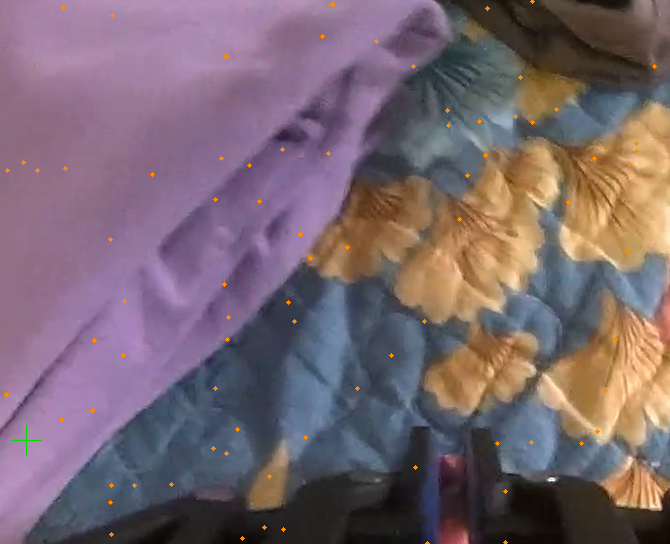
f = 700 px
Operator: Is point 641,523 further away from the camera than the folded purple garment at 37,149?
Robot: Nope
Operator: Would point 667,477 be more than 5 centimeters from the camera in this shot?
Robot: Yep
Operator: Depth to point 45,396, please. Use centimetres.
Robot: 14 centimeters
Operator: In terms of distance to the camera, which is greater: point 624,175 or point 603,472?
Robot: Point 624,175
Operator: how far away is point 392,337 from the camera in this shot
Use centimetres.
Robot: 16 centimeters
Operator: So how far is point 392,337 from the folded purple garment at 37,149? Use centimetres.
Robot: 9 centimeters
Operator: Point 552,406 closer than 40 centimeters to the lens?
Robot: Yep
